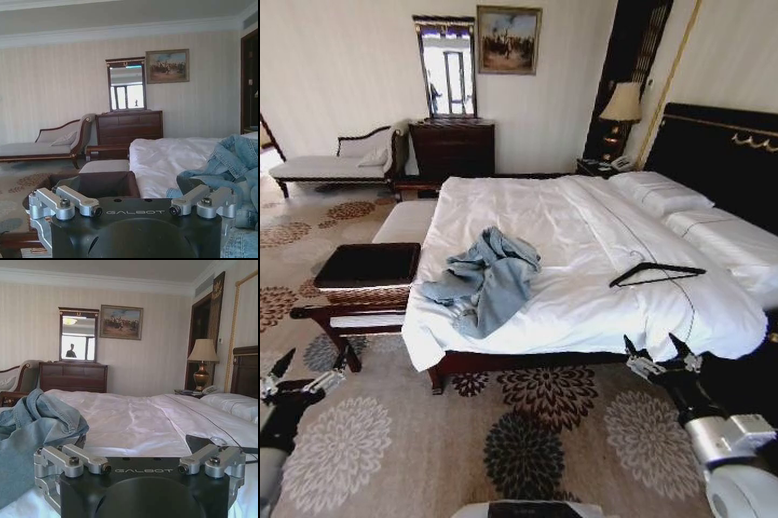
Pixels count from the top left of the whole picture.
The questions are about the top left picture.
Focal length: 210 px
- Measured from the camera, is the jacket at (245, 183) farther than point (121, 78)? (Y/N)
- N
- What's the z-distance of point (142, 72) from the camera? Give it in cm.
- about 406.4 cm
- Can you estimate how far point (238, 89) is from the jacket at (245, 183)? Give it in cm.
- about 397.6 cm
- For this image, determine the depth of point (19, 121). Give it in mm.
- about 4169 mm
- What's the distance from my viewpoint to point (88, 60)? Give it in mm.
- about 4070 mm
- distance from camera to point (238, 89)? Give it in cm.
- about 417.2 cm
